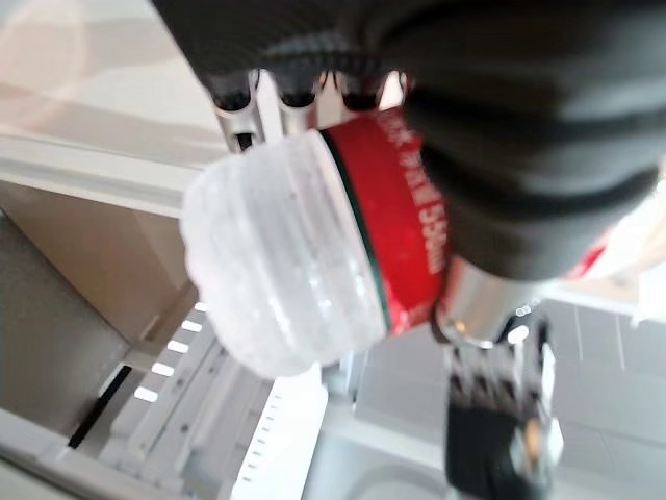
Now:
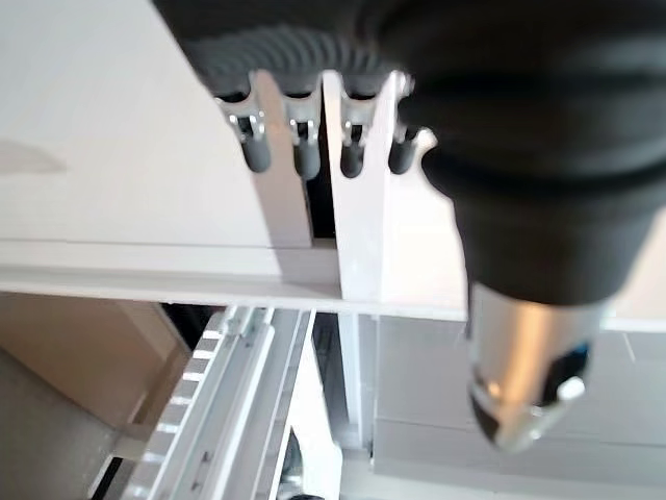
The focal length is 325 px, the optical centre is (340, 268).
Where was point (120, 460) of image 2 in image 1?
[129, 369]
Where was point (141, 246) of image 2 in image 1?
[184, 168]
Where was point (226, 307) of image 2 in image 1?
hidden
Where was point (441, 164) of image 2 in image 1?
on the gripper
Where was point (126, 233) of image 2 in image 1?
[173, 154]
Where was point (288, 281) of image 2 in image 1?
hidden
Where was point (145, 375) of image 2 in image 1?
[160, 298]
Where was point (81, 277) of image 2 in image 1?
[126, 190]
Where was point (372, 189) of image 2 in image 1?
hidden
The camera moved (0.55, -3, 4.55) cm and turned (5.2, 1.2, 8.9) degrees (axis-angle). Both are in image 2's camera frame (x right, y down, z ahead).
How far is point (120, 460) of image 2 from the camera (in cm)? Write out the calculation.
Match in image 1: (129, 369)
Lens distortion: small
Without the rotation = (129, 369) rotated by (-5.2, -1.2, -8.9) degrees = (132, 438)
Shift in y = 438 - 460 = -22 px
Pixels from centre = 438 - 268 = 170 px
Depth = (focal length × move down - pixels from centre × move ahead) / shift = (325 × (-3) - 170 × 4.55) / (-22) = (-975 - 773.5) / (-22) = -1748.5 / (-22) = 79.5 cm
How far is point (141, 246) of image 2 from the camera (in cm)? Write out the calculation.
Match in image 1: (184, 168)
Lens distortion: small
Without the rotation = (184, 168) rotated by (-5.2, -1.2, -8.9) degrees = (168, 224)
Shift in x = 168 - 141 = 27 px
Pixels from centre = 168 - 340 = -172 px
Depth = (focal length × move right - pixels from centre × move ahead) / shift = (325 × 0.55 - (-172) × 4.55) / 27 = (178.75 - (-782.6)) / 27 = 961.35 / 27 = 35.6 cm
